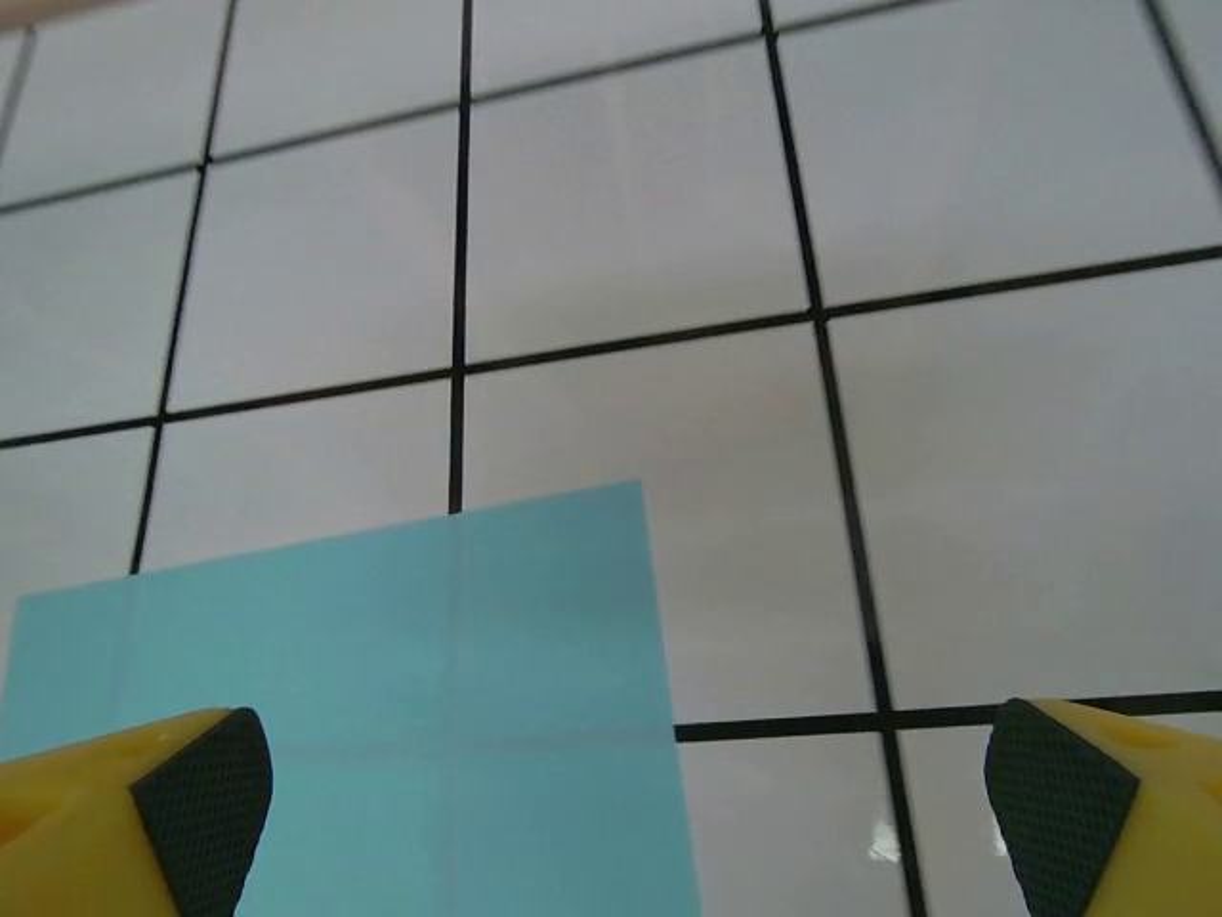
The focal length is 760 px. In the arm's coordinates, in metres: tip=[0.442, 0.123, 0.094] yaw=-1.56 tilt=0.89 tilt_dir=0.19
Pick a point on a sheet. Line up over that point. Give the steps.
Sheet: pixel (382, 709)
Going straight down, the gripper lands at: (708, 763)
Offset right in the picture ≈ -0.079 m
Offset up in the picture ≈ 0.014 m
Picture right, in the arm's axes = (cos(yaw), sin(yaw)) = (cos(-1.56), sin(-1.56)) = (0.011, -1.000)
Picture up, in the arm's axes = (-sin(yaw), cos(yaw)) = (1.000, 0.011)
Move = offset right · picture right + offset up · picture up = -0.079 · (0.011, -1.000) + 0.014 · (1.000, 0.011) = (0.013, 0.079) m
New position = tip + move = (0.442, 0.123) + (0.013, 0.079) = (0.455, 0.202) m
Distance to move = √(0.013² + 0.079²) = 0.080 m
Lined up before the move (within 0.02 m)? 0.080 ≥ 0.02, so no
